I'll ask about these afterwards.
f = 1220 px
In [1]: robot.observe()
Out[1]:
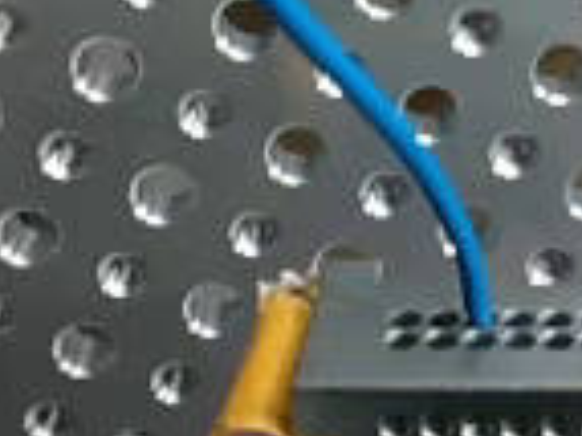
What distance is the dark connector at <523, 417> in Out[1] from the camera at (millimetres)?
around 107 millimetres
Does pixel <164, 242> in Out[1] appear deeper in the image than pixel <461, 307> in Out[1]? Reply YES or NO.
YES
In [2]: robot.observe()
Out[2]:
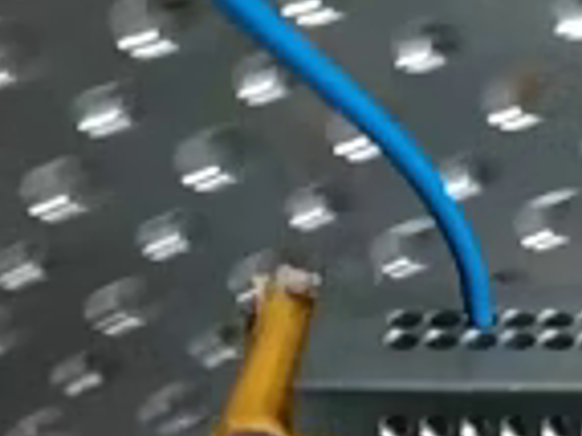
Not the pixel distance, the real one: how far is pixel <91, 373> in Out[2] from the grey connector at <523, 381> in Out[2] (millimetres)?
around 93 millimetres
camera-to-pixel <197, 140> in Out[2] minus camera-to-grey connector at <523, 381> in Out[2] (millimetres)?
around 53 millimetres
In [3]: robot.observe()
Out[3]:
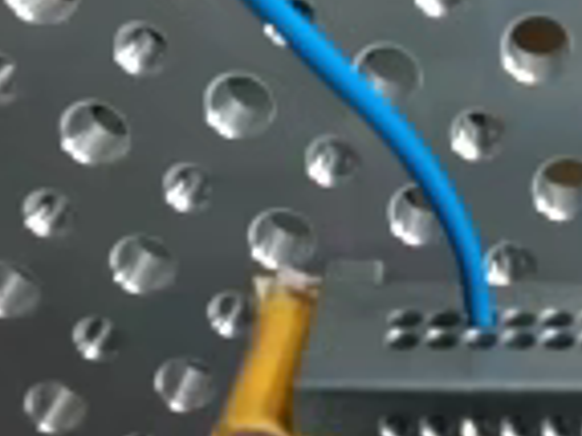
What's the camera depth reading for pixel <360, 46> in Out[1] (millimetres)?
around 171 millimetres
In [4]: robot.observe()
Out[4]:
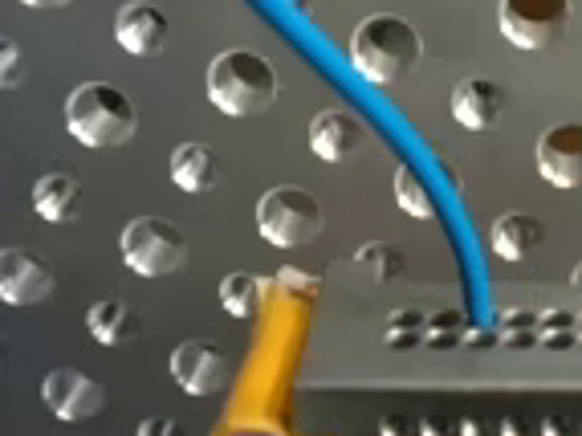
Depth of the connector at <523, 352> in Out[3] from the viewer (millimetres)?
around 110 millimetres
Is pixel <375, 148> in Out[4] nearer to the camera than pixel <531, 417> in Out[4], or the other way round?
pixel <531, 417> in Out[4]
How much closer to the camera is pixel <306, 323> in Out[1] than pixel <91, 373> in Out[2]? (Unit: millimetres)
65 millimetres
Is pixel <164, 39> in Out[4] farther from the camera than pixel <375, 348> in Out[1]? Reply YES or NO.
YES
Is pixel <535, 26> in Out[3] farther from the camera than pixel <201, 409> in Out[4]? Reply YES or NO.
NO
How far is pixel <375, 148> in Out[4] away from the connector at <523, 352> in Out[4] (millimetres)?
around 59 millimetres
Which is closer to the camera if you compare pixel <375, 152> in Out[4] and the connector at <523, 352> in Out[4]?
the connector at <523, 352> in Out[4]
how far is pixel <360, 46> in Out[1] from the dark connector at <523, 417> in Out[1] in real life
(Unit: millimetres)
around 77 millimetres
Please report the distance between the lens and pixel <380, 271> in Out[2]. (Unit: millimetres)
around 171 millimetres
